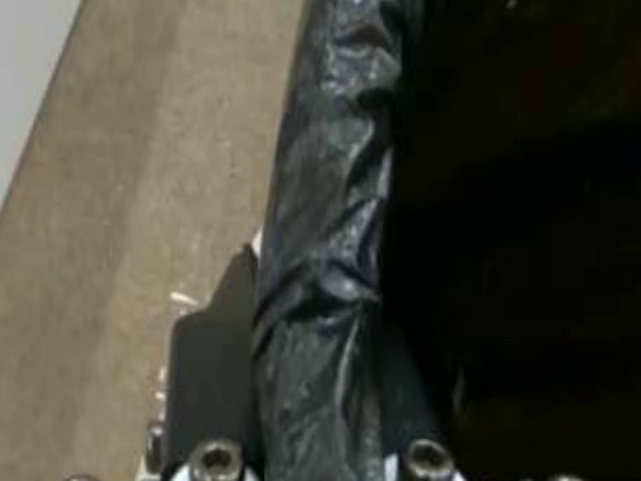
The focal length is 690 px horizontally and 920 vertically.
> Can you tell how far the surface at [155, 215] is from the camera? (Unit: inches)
28.7 inches
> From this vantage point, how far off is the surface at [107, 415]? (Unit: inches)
23.6 inches
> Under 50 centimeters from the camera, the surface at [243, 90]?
no
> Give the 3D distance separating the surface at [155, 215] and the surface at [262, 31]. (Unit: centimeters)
27.5 centimeters
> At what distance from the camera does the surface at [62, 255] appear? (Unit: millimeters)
688 millimeters
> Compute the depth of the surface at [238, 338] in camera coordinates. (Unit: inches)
4.3 inches
